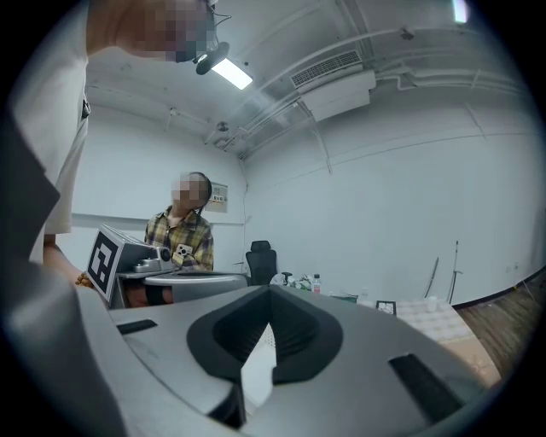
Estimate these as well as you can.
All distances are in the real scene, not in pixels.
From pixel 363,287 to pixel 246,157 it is 3.03 meters.
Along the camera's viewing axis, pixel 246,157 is 2.61 meters out.
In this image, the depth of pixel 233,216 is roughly 2.30 meters.
